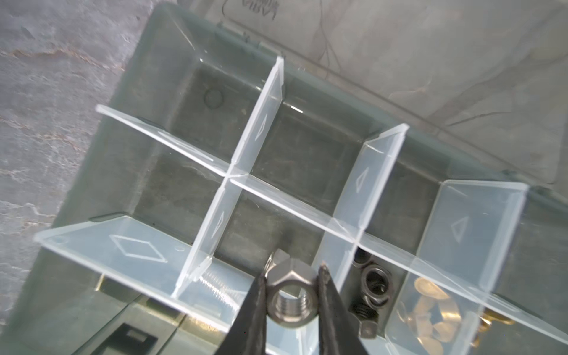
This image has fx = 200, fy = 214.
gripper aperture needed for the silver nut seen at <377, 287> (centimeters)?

Around 2.4 cm

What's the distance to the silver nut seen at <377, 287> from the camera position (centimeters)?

Around 14.9 cm

